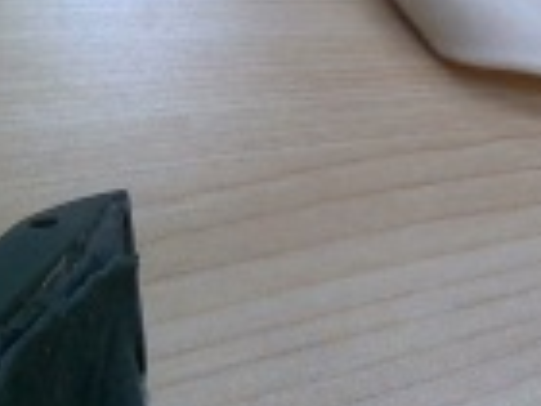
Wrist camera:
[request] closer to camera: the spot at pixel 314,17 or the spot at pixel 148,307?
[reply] the spot at pixel 148,307
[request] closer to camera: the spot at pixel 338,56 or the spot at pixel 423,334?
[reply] the spot at pixel 423,334
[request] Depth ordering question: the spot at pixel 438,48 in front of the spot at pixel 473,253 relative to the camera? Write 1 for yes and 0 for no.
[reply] 0
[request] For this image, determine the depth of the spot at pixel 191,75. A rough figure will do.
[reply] about 0.18 m
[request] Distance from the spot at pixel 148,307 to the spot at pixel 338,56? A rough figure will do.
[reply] about 0.08 m
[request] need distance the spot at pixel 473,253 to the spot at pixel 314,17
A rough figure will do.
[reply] about 0.07 m
